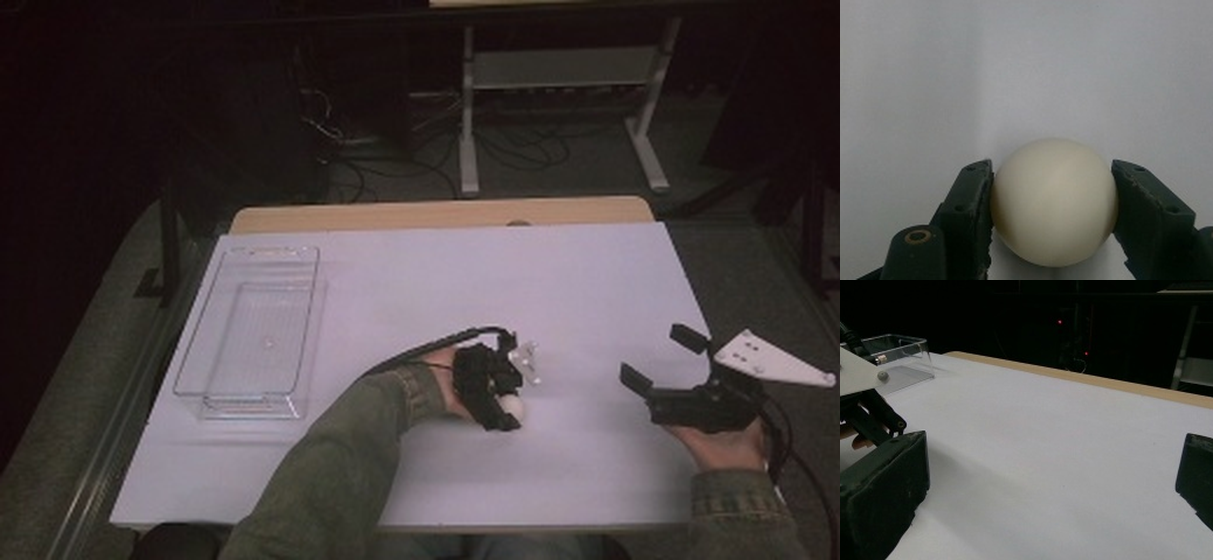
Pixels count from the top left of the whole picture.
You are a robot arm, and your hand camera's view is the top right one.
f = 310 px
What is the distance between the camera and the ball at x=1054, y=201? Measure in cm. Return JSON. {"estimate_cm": 7.3}
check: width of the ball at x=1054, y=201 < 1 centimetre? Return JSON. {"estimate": false}
